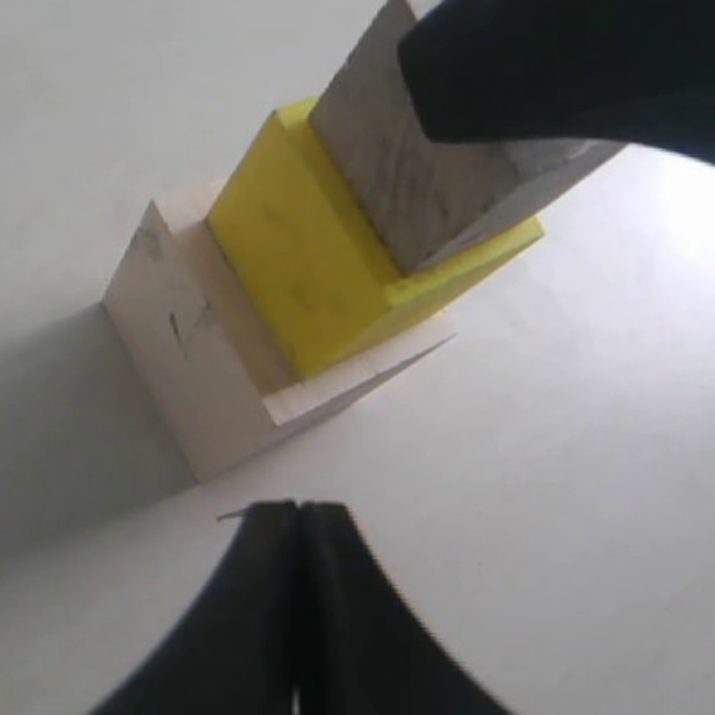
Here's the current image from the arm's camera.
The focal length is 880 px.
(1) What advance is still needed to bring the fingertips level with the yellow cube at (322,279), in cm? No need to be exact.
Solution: I'd say 12 cm.
